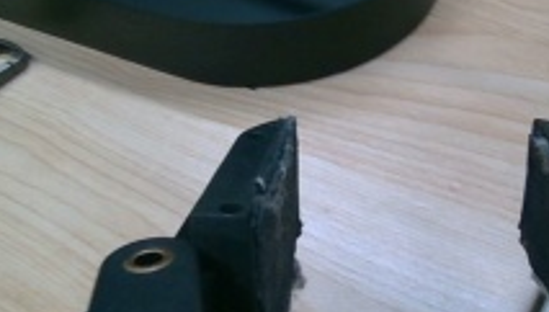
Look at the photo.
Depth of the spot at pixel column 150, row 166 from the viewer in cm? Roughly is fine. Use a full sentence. The spot at pixel column 150, row 166 sits 20 centimetres from the camera.
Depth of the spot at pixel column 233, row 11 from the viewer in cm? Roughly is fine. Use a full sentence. The distance from the camera to the spot at pixel column 233, row 11 is 24 centimetres.
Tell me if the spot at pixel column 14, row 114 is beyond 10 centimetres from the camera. Yes.
